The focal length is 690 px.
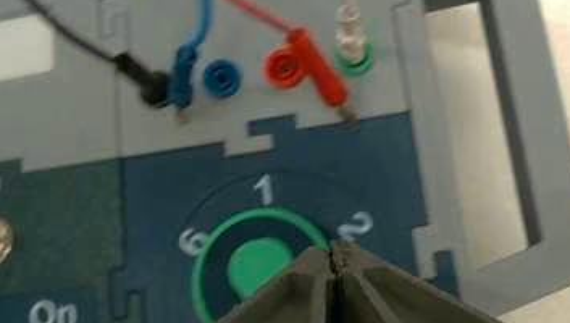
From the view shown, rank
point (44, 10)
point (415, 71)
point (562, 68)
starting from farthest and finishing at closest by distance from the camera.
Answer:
point (562, 68) > point (44, 10) > point (415, 71)

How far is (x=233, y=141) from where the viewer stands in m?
0.231

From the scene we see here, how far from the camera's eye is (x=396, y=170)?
0.715ft

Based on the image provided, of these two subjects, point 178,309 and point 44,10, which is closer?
point 178,309

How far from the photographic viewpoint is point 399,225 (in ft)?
0.702

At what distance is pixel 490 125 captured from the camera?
29.9 centimetres

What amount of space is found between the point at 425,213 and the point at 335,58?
0.060 m

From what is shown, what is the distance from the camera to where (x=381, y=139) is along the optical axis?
0.221 m

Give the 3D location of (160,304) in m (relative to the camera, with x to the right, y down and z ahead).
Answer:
(-0.040, 0.046, 0.223)

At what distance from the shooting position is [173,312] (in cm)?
22.2

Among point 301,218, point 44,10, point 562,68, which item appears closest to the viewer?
point 301,218

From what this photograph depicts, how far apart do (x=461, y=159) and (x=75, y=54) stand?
0.541 ft

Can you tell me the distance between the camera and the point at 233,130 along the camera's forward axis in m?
0.232

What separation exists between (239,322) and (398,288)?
2.9 centimetres

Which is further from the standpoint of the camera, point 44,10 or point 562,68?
point 562,68

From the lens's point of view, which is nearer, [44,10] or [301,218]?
[301,218]

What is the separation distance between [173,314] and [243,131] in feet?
0.208

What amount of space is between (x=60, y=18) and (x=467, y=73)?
0.570 ft

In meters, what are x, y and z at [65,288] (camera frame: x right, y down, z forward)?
(-0.073, 0.042, 0.231)

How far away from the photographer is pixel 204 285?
0.200m

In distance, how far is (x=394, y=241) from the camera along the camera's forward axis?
21.3 cm

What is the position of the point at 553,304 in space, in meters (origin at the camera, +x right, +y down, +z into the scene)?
(0.110, 0.058, 0.280)

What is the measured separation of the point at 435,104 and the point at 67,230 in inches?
5.13
